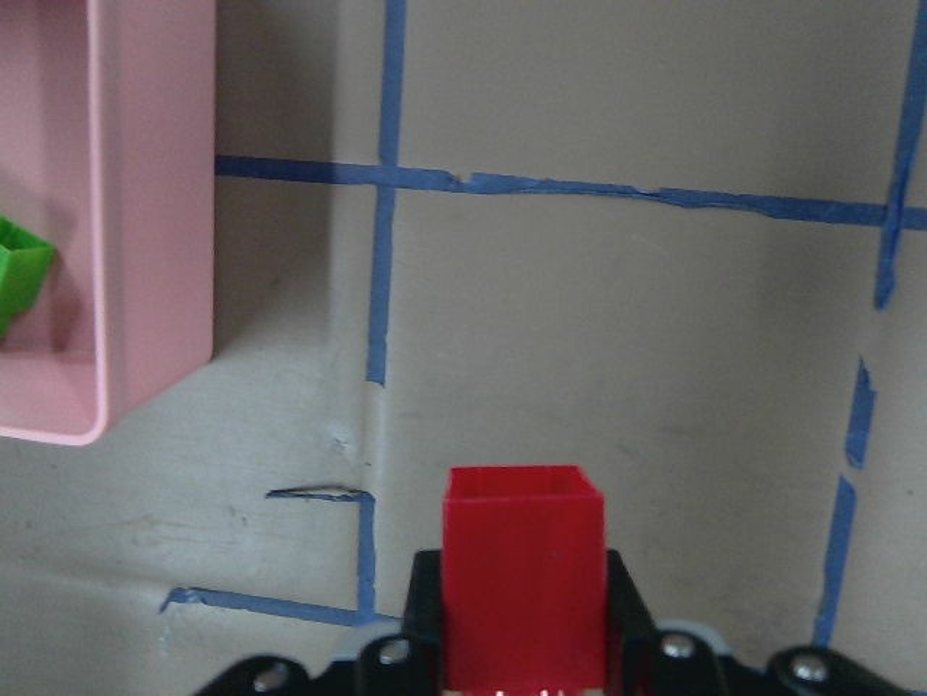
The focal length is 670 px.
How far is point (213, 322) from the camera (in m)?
0.354
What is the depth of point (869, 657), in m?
0.344
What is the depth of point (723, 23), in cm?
30.2
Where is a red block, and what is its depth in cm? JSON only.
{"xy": [523, 554], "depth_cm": 13.0}
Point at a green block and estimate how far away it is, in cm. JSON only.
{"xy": [26, 254], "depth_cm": 33.8}
